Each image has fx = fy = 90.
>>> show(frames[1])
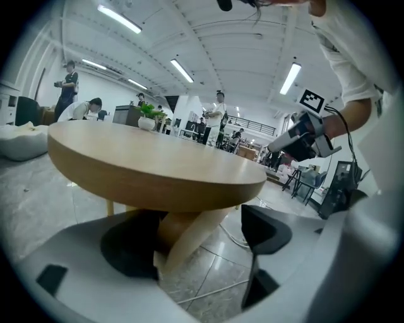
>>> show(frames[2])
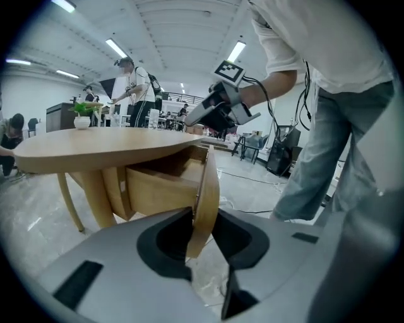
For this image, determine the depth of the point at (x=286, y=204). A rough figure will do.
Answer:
roughly 33 cm
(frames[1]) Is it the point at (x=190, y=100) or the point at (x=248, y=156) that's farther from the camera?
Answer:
the point at (x=190, y=100)
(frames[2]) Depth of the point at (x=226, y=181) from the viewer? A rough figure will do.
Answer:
roughly 114 cm
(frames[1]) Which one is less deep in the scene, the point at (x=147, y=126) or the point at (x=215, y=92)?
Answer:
the point at (x=147, y=126)
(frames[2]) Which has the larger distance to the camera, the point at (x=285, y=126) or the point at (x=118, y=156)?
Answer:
the point at (x=285, y=126)
